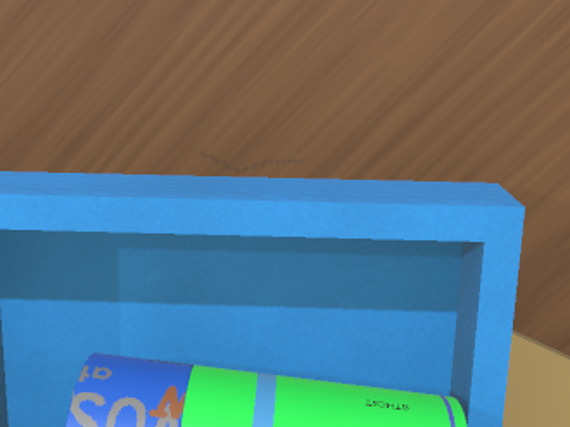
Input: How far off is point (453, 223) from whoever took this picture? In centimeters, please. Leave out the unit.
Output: 13.1
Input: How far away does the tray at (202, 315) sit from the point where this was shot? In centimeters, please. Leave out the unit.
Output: 15.1
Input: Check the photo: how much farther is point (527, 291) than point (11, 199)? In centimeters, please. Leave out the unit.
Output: 2.5
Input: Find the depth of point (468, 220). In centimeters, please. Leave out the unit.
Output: 13.1
